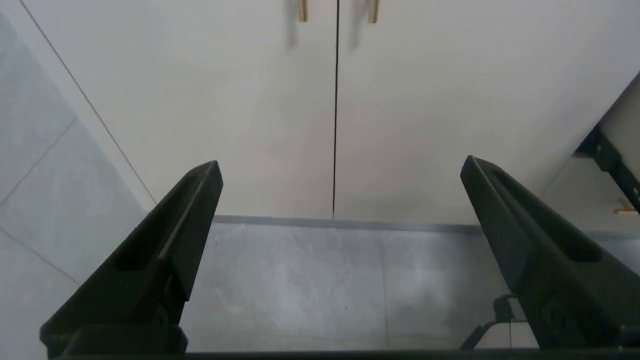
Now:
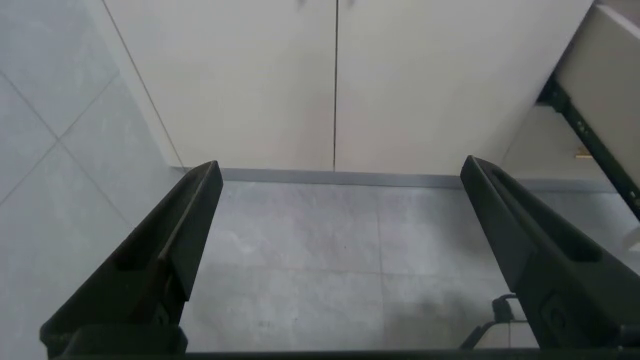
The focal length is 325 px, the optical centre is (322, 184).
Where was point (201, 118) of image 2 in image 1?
[177, 166]
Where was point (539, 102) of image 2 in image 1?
[579, 153]
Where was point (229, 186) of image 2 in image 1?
[217, 228]
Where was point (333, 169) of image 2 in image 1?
[332, 217]
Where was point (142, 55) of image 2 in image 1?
[101, 100]
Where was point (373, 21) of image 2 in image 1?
[382, 65]
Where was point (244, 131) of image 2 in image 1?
[228, 180]
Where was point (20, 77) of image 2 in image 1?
out of view
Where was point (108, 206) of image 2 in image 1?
[62, 281]
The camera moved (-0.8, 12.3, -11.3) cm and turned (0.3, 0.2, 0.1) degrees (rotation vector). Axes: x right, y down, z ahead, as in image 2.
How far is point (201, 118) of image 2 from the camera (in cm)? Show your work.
Same point in image 1: (177, 166)
Lens distortion: small
Corrected for the turn = (177, 166) rotated by (-0.3, -0.2, -0.1) degrees = (176, 168)
Parallax in y = 168 - 118 = 50 px
Pixels from centre = 168 - 184 = -16 px
Depth = (focal length * move down - pixels from centre * move ahead) / parallax = (325 * 12.3 - (-16) * (-11.3)) / 50 = (3997.5 - 180.8) / 50 = 3816.7 / 50 = 76.3 cm
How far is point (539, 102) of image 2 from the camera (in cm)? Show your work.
Same point in image 1: (579, 153)
Lens distortion: small
Corrected for the turn = (579, 153) rotated by (-0.3, -0.2, -0.1) degrees = (577, 154)
Parallax in y = 154 - 102 = 52 px
Pixels from centre = 154 - 184 = -30 px
Depth = (focal length * move down - pixels from centre * move ahead) / parallax = (325 * 12.3 - (-30) * (-11.3)) / 52 = (3997.5 - 339) / 52 = 3658.5 / 52 = 70.4 cm
